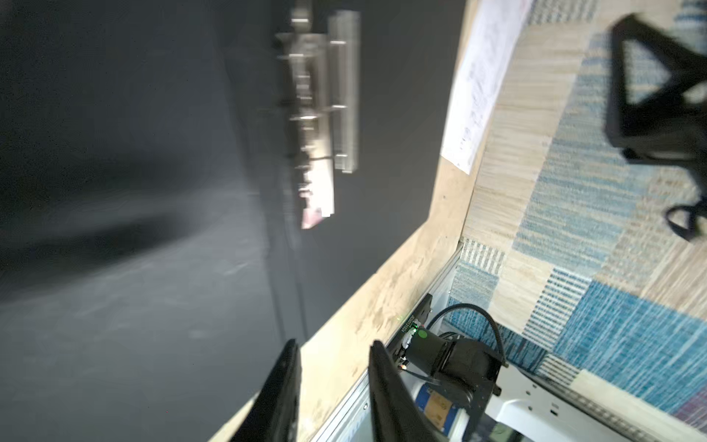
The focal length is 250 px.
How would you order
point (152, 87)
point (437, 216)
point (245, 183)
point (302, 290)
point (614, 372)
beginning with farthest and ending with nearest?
point (614, 372) > point (437, 216) > point (302, 290) > point (245, 183) > point (152, 87)

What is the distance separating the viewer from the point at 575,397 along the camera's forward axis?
598 mm

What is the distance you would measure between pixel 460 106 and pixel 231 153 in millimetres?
316

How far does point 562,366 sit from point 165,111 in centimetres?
86.5

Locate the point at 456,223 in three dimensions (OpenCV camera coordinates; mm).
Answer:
(238, 17, 514)

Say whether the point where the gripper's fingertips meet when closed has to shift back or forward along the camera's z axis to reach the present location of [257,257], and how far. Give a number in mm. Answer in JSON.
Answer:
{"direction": "forward", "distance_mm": 49}

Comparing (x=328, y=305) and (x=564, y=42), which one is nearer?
(x=328, y=305)

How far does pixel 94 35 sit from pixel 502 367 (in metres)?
0.51

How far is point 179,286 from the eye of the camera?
0.378ft

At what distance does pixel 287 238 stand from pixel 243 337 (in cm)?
6.4

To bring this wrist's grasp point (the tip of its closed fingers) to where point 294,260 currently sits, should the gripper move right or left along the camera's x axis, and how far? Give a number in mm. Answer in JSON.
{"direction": "left", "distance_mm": 32}

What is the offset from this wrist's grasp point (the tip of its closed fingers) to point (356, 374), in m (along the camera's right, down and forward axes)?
(0.020, 0.150, 0.236)

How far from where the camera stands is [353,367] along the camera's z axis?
1.034 feet

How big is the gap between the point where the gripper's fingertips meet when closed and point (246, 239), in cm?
7.5

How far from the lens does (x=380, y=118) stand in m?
0.19

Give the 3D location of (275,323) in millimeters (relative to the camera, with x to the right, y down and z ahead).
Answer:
(-47, 72, 174)

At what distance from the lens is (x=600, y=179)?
1.465 feet

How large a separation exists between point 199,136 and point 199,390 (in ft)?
0.44

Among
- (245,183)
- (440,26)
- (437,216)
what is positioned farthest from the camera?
(437,216)

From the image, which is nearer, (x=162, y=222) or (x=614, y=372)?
(x=162, y=222)

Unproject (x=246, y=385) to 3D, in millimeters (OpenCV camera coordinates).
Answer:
(-66, 111, 172)

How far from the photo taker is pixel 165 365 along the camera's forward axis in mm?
121

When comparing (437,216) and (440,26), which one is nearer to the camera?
(440,26)

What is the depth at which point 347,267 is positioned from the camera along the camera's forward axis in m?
0.23

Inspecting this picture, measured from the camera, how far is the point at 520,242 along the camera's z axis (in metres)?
0.56

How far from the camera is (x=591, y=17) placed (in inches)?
15.90

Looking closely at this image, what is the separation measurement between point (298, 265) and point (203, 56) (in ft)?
0.40
